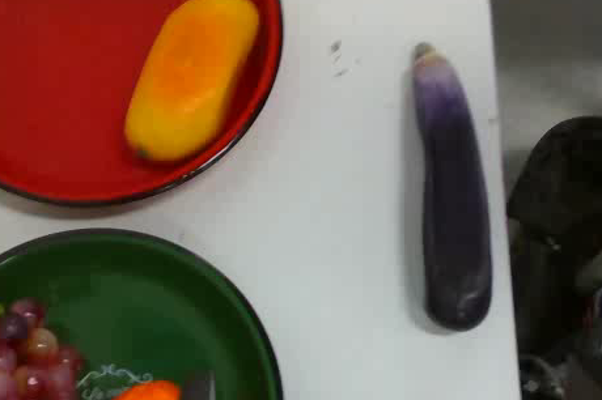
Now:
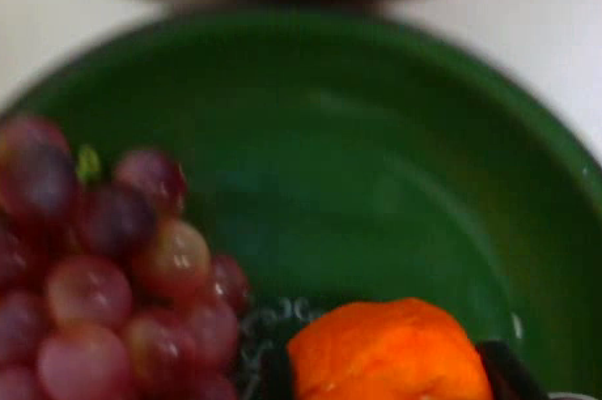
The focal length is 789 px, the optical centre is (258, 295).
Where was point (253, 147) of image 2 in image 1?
[79, 295]
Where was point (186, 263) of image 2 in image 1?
[45, 346]
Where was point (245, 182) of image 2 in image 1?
[77, 312]
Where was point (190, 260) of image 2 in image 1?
[47, 345]
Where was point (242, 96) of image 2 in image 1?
[72, 272]
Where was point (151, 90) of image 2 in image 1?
[27, 273]
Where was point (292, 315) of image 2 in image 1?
[106, 373]
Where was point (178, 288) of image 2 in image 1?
[41, 358]
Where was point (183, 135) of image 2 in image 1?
[45, 292]
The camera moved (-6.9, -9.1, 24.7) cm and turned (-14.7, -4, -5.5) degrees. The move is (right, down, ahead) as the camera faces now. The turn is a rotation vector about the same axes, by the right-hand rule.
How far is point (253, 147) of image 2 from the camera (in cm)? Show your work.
Same point in image 1: (79, 295)
Lens distortion: small
Without the rotation = (79, 295) rotated by (14.7, 4, 5.5) degrees = (142, 74)
Shift in x = 142 − 253 = -111 px
Pixels from centre = 142 − 258 = -116 px
Depth = (focal length × move right − pixels from centre × move ahead) / shift = (789 × (-6.9) − (-116) × 24.7) / (-111) = (-5444.1 − (-2865.2)) / (-111) = -2578.9 / (-111) = 23.2 cm
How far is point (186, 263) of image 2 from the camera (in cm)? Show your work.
Same point in image 1: (45, 346)
Lens distortion: small
Without the rotation = (45, 346) rotated by (14.7, 4, 5.5) degrees = (106, 124)
Shift in y = 124 − 263 = -139 px
Pixels from centre = 124 − 295 = -171 px
Depth = (focal length × move down − pixels from centre × move ahead) / shift = (789 × (-9.1) − (-171) × 24.7) / (-139) = (-7179.9 − (-4223.7)) / (-139) = -2956.2 / (-139) = 21.3 cm
